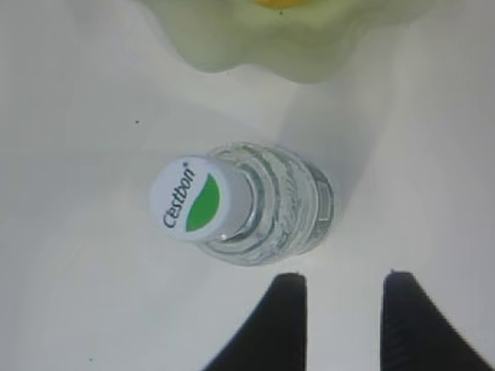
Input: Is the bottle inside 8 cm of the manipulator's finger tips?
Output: no
